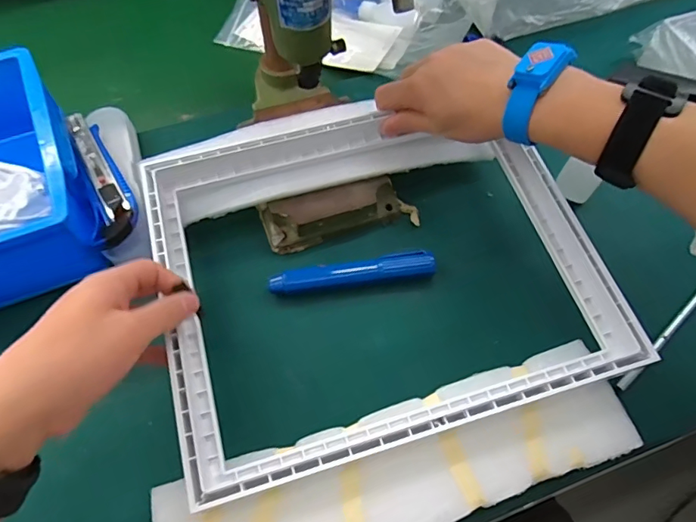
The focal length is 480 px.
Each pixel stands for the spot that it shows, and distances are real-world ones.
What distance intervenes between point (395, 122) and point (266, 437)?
0.912 ft

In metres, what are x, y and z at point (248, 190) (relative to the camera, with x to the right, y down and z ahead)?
(-0.087, -0.062, 0.428)

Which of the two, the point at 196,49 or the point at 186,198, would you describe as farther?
the point at 196,49

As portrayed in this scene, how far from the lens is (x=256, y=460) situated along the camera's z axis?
1.068 ft

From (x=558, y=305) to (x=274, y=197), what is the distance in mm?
257

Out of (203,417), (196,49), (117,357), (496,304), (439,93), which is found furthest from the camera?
(196,49)

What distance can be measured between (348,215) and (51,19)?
56.5 centimetres

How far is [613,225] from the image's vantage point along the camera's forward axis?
44.7 centimetres

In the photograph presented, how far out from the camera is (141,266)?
0.320 m

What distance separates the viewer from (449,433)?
0.327 meters

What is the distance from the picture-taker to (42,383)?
0.786 feet

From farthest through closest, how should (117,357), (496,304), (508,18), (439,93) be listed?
(508,18)
(496,304)
(439,93)
(117,357)

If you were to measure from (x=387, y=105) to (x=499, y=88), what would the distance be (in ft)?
0.340

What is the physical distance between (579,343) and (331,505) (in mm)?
221

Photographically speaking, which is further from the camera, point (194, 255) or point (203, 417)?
point (194, 255)

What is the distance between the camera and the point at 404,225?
45.4 cm

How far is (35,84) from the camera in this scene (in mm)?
413

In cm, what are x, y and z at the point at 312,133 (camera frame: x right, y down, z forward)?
(-3.1, -11.1, 42.4)

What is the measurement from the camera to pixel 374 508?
1.026 ft

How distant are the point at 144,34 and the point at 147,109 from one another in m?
0.114

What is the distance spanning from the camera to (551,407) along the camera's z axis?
1.105 feet

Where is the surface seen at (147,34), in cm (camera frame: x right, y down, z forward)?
(-29.3, -33.3, 72.4)

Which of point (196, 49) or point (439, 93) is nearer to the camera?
point (439, 93)
